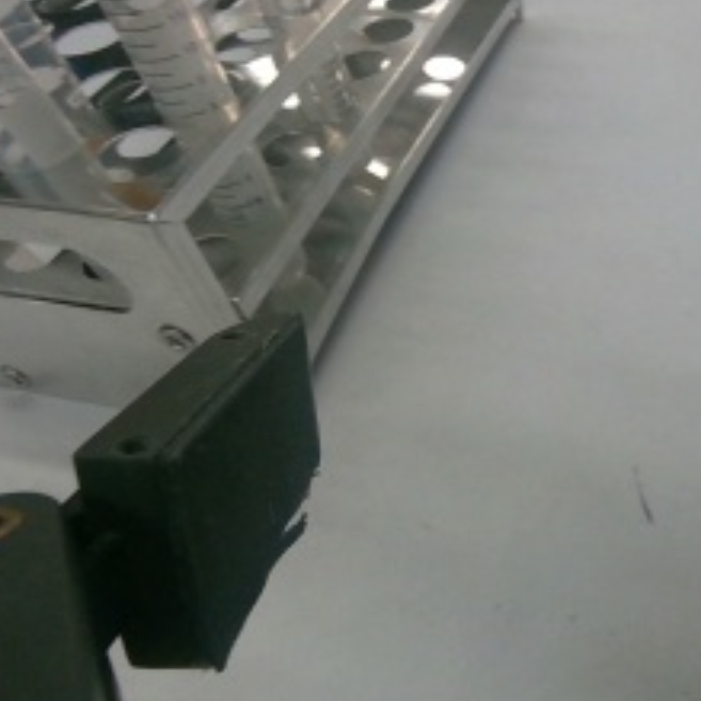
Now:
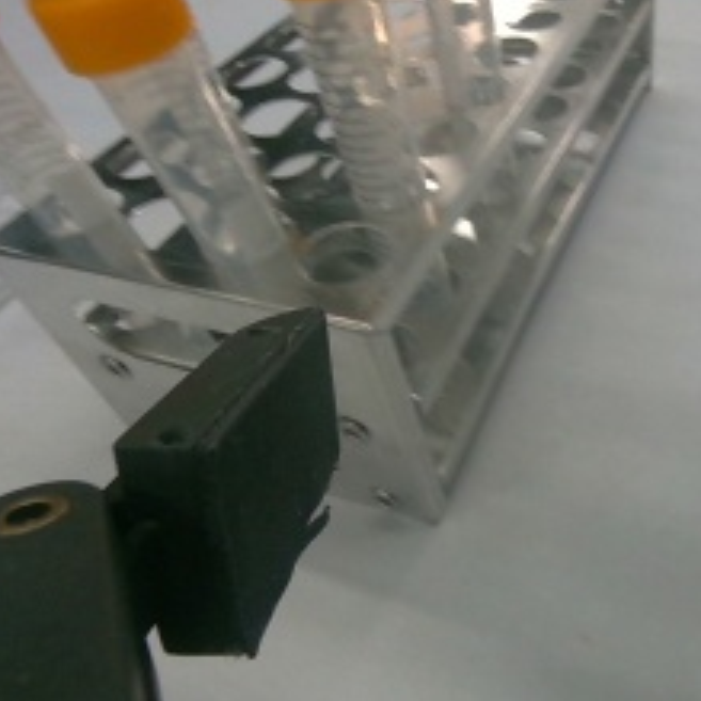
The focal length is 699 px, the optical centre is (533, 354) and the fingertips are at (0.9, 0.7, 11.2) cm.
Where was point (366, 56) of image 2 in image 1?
out of view
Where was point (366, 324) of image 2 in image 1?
[152, 215]
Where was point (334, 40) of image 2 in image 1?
out of view
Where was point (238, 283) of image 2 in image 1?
[32, 188]
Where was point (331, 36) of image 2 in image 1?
out of view
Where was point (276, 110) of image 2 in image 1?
[94, 31]
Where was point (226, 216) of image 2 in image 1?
[18, 129]
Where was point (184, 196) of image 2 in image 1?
out of view
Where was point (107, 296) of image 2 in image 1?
out of view
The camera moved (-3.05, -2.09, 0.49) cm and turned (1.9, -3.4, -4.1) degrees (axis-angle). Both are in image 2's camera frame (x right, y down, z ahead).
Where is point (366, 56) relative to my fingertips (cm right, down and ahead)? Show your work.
Match in image 1: out of view, so can't triangulate
Depth by eye ≈ 12.6 cm
Right of the camera = (x - centre x) · depth / focal length = (366 - 533) · 12.6 / 699 = -3.0 cm
Down from the camera = (y - centre y) · depth / focal length = (56 - 354) · 12.6 / 699 = -5.4 cm
Offset = (right, down, depth) - fingertips = (-3.0, -5.4, 12.6) - (0.9, 0.7, 11.2) = (-3.9, -6.1, 1.4) cm
Would closing now pinch that exact spot? no
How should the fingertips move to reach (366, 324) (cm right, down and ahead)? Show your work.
Match in image 1: (152, 215)
Lens distortion: small
Corrected for the turn = (152, 215) rotated by (-1.9, 3.4, 4.1) degrees = (216, 218)
Shift in x = 216 - 366 = -150 px
Pixels from centre = 216 - 533 = -317 px
Depth = (focal length · move right - pixels from centre · move ahead) / shift = (699 · (-3.05) - (-317) · 0.49) / (-150) = (-2131.95 - (-155.33)) / (-150) = -1976.62 / (-150) = 13.2 cm
Right of the camera = (x - centre x) · depth / focal length = (366 - 533) · 13.2 / 699 = -3.2 cm
Down from the camera = (y - centre y) · depth / focal length = (324 - 354) · 13.2 / 699 = -0.6 cm
Offset = (right, down, depth) - fingertips = (-3.2, -0.6, 13.2) - (0.9, 0.7, 11.2) = (-4.1, -1.3, 2.0) cm
Would closing now pinch that exact spot? no
